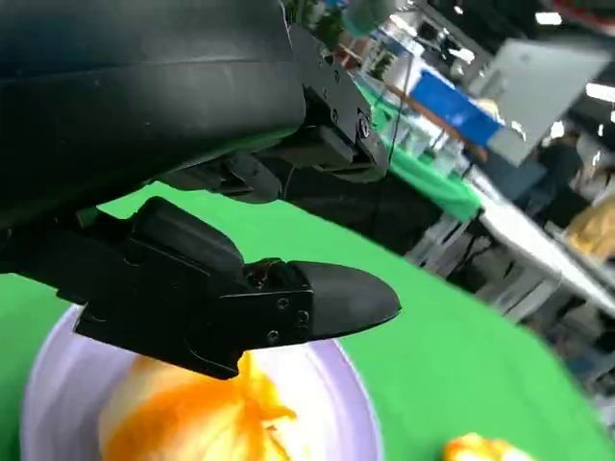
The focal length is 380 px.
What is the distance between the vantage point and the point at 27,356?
0.191 metres

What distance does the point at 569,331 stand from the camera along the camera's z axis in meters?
2.982

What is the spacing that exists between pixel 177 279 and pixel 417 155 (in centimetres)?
89.2

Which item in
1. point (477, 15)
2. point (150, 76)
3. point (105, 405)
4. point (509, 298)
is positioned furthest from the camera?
point (477, 15)

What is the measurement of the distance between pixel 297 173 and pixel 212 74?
0.815 meters

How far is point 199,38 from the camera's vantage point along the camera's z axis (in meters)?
0.065

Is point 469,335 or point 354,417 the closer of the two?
point 354,417

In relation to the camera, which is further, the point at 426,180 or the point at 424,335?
the point at 426,180

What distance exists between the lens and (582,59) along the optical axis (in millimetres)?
1084

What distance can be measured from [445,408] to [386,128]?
0.664 m

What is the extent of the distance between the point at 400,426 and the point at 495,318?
38.1 centimetres

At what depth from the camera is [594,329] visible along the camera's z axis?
9.726 ft

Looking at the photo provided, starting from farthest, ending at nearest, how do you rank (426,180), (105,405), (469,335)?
(426,180), (469,335), (105,405)

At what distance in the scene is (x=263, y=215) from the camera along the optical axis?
45.2 centimetres

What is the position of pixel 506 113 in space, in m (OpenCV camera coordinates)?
(0.654, -0.400, 1.267)

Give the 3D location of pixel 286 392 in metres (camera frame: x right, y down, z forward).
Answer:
(-0.017, 0.108, 0.252)

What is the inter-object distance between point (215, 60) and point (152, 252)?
0.143ft

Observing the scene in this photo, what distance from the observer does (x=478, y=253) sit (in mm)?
3185

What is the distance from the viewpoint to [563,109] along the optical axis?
106.7cm

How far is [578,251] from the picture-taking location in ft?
7.391

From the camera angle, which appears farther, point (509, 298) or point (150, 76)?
point (509, 298)

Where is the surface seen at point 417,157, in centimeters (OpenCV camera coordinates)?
(25.2, -17.9, 91.2)

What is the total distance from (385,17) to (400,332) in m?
1.346
